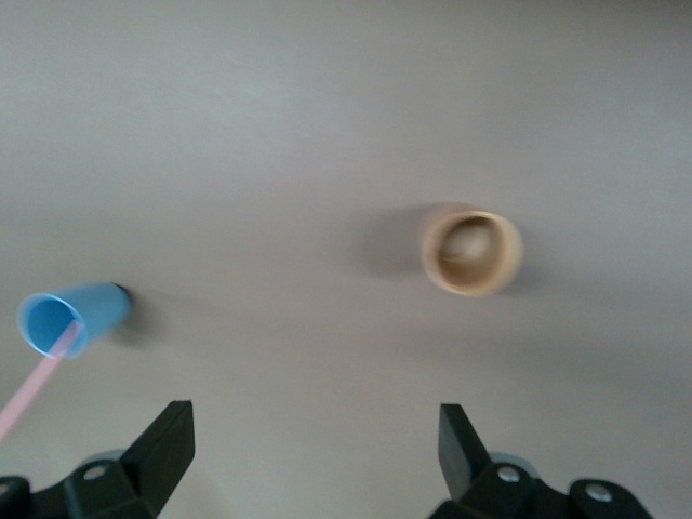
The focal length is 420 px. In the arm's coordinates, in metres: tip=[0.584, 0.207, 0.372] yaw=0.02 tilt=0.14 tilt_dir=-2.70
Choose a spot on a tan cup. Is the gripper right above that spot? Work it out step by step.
Tan cup: at (471, 248)
Spot straight below the gripper: (376, 256)
Offset right in the image ≈ 0.115 m
Offset up in the image ≈ 0.014 m
Image right, in the arm's axes = (cos(yaw), sin(yaw)) = (cos(0.02), sin(0.02)) = (1.000, 0.020)
Image up, in the arm's axes = (-sin(yaw), cos(yaw)) = (-0.020, 1.000)
Move = offset right × image right + offset up × image up = 0.115 × (1.000, 0.020) + 0.014 × (-0.020, 1.000) = (0.115, 0.016) m
Target = tip + move = (0.584, 0.207) + (0.115, 0.016) = (0.699, 0.223) m
Distance to move = √(0.115² + 0.016²) = 0.116 m
Lined up (within 0.02 m)? 0.116 ≥ 0.02, so no
